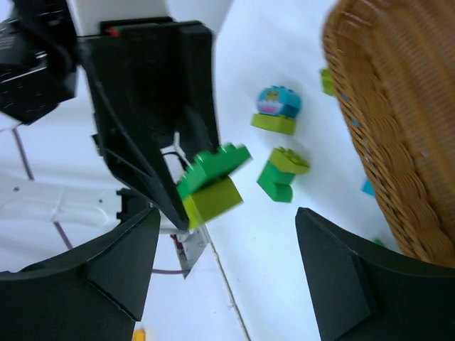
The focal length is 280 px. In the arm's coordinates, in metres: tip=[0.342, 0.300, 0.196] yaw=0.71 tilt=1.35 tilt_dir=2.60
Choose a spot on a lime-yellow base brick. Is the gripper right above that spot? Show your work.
Lime-yellow base brick: pixel (212, 200)
Going straight down, the gripper lands at: (401, 234)
Gap right in the image ≈ -0.020 m
Gap up in the image ≈ 0.012 m
Image right, in the arm's axes = (cos(yaw), sin(yaw)) = (cos(0.71), sin(0.71)) = (0.758, 0.652)
Image up, in the arm's axes = (-sin(yaw), cos(yaw)) = (-0.652, 0.758)
Move = gap right · image right + gap up · image up = -0.020 · (0.758, 0.652) + 0.012 · (-0.652, 0.758) = (-0.023, -0.004) m
Target = tip + move = (0.342, 0.300) + (-0.023, -0.004) = (0.319, 0.296) m
Distance to move = √((-0.023)² + (-0.004)²) = 0.023 m
Lined up (within 0.02 m)? 0.023 ≥ 0.02, so no
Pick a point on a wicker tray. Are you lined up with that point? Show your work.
Wicker tray: pixel (389, 47)
Going straight down, the gripper lands at: (401, 234)
Gap right in the image ≈ 0.031 m (measured in the arm's xy plane; from this camera angle, the point appears left of the landing spot)
Gap up in the image ≈ 0.188 m
Image right, in the arm's axes = (cos(yaw), sin(yaw)) = (cos(0.71), sin(0.71)) = (0.758, 0.652)
Image up, in the arm's axes = (-sin(yaw), cos(yaw)) = (-0.652, 0.758)
Move = gap right · image right + gap up · image up = 0.031 · (0.758, 0.652) + 0.188 · (-0.652, 0.758) = (-0.099, 0.163) m
Target = tip + move = (0.342, 0.300) + (-0.099, 0.163) = (0.243, 0.463) m
Distance to move = √((-0.099)² + 0.163²) = 0.191 m
Lined up (within 0.02 m)? 0.191 ≥ 0.02, so no
